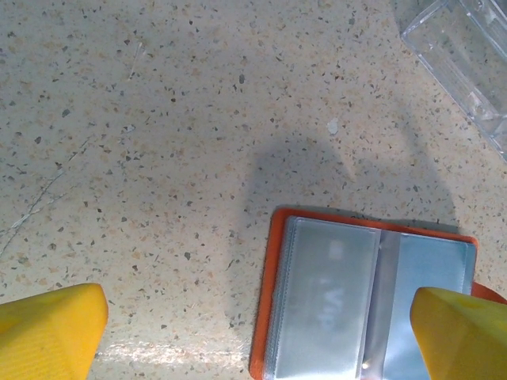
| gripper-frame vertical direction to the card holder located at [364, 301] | down |
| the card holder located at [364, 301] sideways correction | right: 2.5 in |
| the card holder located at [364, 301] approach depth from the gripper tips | 2.7 in |
